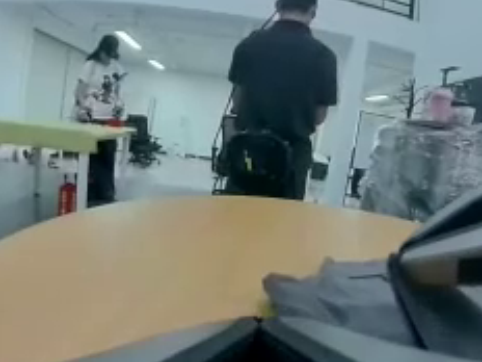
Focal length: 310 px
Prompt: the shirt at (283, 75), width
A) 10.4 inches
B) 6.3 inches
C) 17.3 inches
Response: C)

